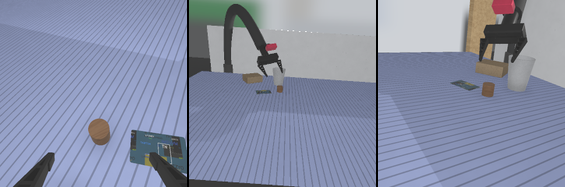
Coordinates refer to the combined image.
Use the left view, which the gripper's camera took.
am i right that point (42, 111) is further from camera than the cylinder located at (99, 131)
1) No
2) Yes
2
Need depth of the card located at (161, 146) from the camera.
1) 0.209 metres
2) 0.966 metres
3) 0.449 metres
1
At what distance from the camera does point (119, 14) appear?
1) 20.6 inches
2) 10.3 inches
1
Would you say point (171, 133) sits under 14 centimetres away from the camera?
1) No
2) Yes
1
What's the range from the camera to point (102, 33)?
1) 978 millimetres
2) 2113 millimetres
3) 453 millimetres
3
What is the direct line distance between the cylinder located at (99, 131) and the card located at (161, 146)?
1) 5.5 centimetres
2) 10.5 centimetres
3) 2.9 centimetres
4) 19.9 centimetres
2
